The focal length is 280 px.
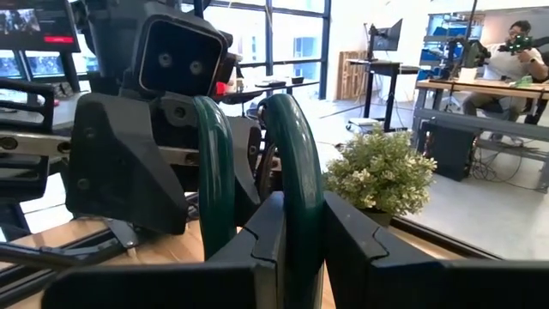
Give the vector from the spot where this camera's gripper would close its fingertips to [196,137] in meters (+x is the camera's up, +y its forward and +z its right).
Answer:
(0.029, 0.065, -0.063)

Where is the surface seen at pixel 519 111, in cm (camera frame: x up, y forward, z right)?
(41.5, 265.6, 231.4)

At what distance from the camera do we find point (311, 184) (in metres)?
0.09

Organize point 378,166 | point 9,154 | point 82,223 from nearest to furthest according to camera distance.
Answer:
point 9,154 → point 378,166 → point 82,223

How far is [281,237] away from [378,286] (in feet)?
0.08

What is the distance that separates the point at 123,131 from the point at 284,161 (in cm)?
7.8

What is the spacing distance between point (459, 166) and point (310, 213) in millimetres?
2941

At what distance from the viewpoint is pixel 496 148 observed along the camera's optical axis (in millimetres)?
2634

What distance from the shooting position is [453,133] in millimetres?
2516

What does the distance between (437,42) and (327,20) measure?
7.589 ft

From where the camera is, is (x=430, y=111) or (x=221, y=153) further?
(x=430, y=111)

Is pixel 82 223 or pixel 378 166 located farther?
pixel 82 223

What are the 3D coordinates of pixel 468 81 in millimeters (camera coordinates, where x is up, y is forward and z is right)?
(697, 2661, 1825)

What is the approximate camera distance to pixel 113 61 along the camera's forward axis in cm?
19.4

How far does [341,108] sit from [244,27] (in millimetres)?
2270

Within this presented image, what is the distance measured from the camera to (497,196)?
233.5cm

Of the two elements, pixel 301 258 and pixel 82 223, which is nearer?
pixel 301 258

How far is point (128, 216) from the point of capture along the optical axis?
11.3 centimetres

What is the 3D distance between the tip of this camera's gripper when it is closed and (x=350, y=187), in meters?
0.37

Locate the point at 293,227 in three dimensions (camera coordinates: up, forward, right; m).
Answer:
(-0.022, 0.085, 0.004)

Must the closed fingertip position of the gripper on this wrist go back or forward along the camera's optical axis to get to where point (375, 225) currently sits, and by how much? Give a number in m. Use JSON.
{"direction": "back", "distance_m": 0.033}

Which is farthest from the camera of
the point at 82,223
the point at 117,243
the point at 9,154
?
the point at 82,223

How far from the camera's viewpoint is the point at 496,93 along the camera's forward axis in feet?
7.65

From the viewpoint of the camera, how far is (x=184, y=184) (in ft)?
0.58

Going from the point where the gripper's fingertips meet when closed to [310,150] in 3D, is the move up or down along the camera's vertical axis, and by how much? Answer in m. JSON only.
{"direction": "up", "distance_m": 0.020}

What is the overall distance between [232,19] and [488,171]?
12.473ft

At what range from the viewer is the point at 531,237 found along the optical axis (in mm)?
1854
